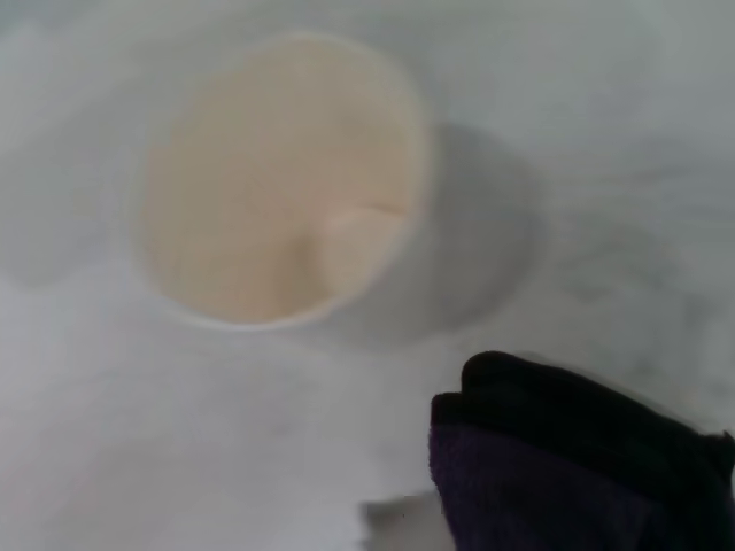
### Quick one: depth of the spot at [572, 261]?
About 23.8 cm

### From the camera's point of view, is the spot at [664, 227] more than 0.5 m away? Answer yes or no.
No

